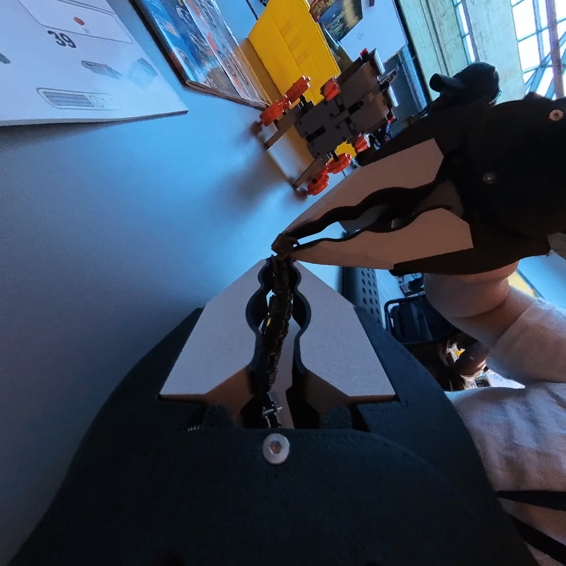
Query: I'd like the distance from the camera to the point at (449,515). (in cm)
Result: About 4 cm.
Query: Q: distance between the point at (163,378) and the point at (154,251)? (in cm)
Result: About 9 cm.
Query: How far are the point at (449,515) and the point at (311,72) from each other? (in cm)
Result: About 57 cm.
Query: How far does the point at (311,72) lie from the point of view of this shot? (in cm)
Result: About 43 cm.
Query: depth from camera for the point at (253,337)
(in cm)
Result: About 8 cm.
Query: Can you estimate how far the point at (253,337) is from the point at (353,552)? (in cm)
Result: About 5 cm.
